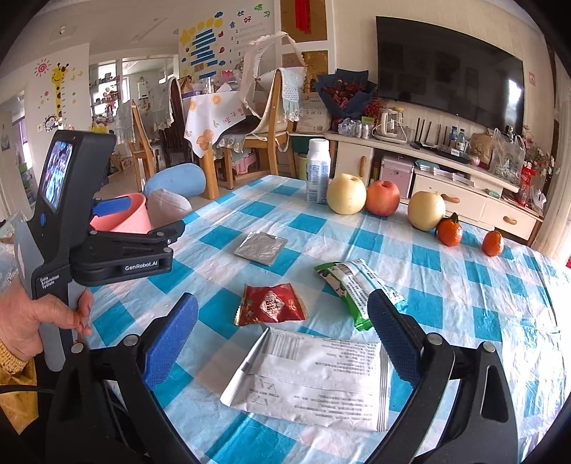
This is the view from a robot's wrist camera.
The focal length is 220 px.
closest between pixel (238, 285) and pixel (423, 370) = pixel (423, 370)
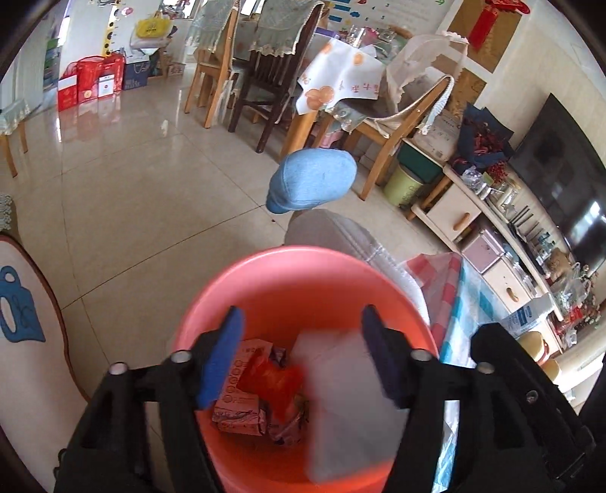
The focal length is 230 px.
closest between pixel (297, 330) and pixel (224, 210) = pixel (297, 330)
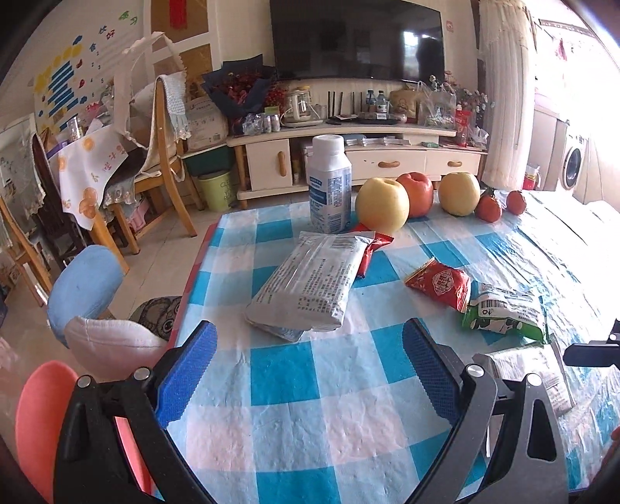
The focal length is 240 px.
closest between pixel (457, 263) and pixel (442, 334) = pixel (442, 334)
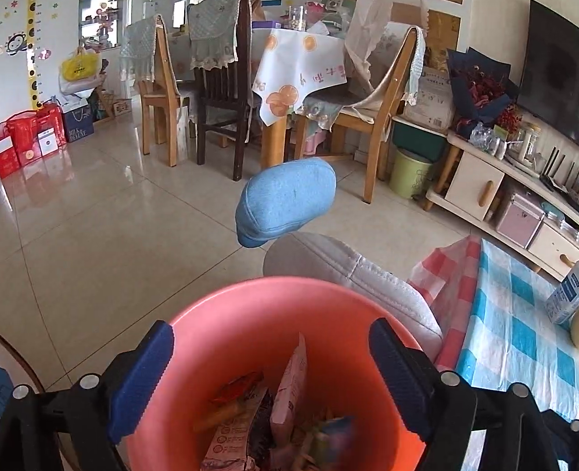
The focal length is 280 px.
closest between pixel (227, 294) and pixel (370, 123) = pixel (227, 294)
